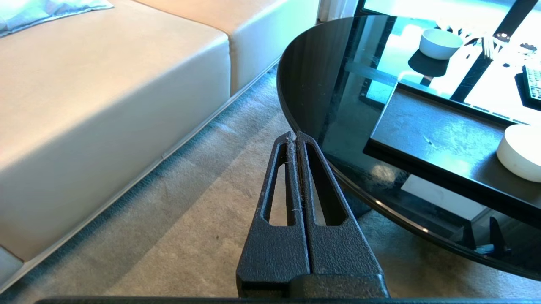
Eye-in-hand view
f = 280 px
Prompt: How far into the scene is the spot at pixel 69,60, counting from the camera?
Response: ~673 millimetres

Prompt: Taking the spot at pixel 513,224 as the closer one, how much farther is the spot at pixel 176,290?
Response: ~292 millimetres

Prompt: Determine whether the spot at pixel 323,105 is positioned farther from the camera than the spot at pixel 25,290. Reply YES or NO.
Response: NO

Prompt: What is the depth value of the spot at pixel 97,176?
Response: ~658 millimetres

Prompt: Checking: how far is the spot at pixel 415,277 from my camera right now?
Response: ~801 millimetres

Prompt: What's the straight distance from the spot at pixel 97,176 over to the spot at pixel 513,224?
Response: ~832 millimetres

